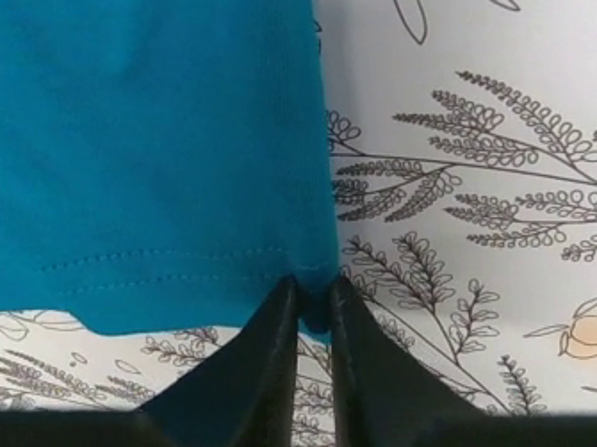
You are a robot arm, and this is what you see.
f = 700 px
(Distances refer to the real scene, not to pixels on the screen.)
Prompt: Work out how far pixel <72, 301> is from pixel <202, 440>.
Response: About 109 millimeters

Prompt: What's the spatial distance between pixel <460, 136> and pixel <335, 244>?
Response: About 34 millimeters

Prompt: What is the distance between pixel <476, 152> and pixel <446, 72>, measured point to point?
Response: About 17 millimeters

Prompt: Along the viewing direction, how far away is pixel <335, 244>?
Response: About 140 millimeters

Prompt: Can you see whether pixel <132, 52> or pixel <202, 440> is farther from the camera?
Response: Pixel <132, 52>

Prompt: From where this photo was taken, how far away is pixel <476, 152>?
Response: About 123 millimeters

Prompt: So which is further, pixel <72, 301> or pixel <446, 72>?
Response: Pixel <72, 301>

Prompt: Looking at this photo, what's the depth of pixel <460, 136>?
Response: About 121 millimeters

